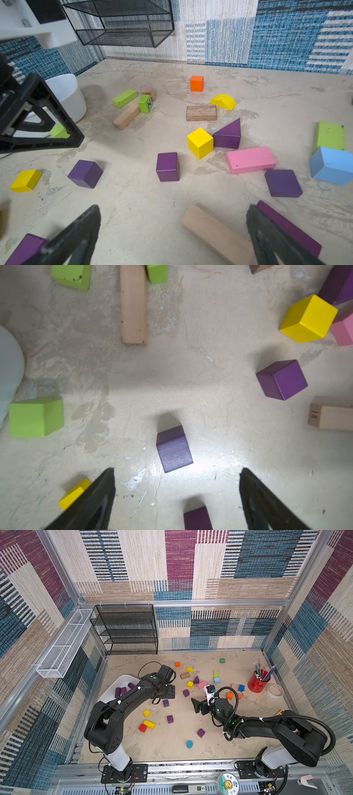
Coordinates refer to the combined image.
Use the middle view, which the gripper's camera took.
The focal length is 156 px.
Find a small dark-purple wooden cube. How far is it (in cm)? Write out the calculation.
Position in the image: (174, 449)
Edges: (158, 454), (187, 444)
Size in the image = √((187 - 158)² + (454 - 444)²) = 31 px
True size ≈ 3.0 cm
Depth = focal length · true size / size in the image = 156 · 3.0 / 31 = 15.1 cm
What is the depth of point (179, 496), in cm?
18.8
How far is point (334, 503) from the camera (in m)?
0.201
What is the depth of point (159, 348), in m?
0.174
